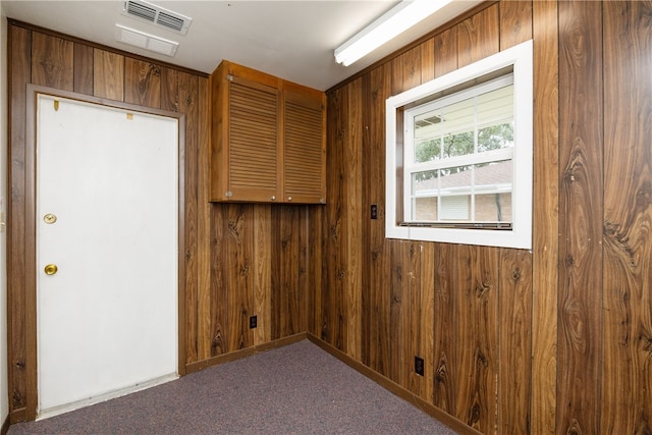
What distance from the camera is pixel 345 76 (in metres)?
2.63

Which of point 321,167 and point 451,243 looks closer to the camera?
point 451,243

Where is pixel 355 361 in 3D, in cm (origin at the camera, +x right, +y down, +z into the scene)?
(24, 121, 257)

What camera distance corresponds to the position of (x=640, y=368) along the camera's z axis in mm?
1222

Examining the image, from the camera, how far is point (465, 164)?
74.2 inches

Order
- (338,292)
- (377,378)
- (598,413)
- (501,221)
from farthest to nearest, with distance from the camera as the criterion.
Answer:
(338,292), (377,378), (501,221), (598,413)

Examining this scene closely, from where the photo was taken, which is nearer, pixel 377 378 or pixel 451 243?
pixel 451 243

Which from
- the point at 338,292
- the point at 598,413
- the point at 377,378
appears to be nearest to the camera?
the point at 598,413

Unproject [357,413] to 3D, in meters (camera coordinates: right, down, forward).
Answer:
(0.21, 1.29, 2.02)

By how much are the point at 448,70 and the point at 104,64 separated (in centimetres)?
234

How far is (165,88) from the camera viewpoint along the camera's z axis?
7.88 ft

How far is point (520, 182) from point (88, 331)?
2879 mm

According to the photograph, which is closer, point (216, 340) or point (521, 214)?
point (521, 214)

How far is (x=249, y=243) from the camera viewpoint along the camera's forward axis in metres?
2.87

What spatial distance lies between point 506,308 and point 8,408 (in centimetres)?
297

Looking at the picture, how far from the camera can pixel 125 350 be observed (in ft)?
7.48

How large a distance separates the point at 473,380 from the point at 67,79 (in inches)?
126

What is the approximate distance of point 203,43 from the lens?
2.11 meters

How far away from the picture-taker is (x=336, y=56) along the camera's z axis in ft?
6.91

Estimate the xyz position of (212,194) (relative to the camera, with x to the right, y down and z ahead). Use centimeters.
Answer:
(-96, -20, 257)

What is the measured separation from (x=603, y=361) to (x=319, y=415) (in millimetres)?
1563

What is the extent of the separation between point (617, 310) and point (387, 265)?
1.28 m

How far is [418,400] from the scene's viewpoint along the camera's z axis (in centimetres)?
206
